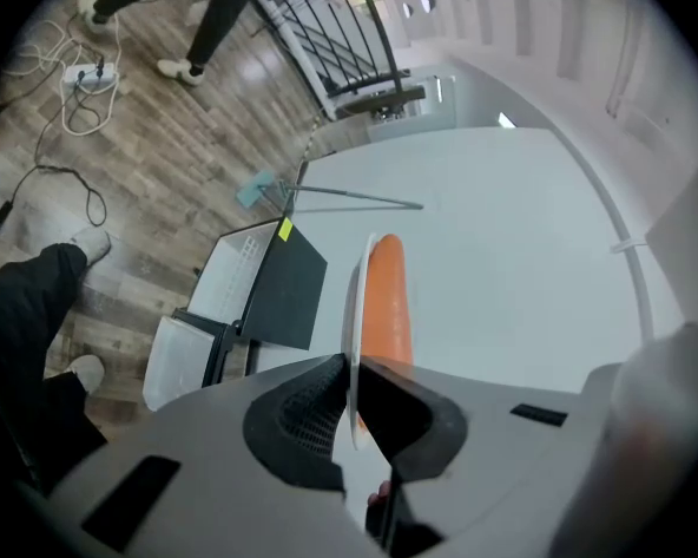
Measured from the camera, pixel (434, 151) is ninety-one centimetres away.
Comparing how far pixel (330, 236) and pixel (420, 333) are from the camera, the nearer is pixel (420, 333).
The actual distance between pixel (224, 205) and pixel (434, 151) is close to one hundred twenty-eight centimetres.
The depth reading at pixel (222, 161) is seventy-two centimetres.
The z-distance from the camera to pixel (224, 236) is seventy-one centimetres.
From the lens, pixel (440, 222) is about seventy-five centimetres away.
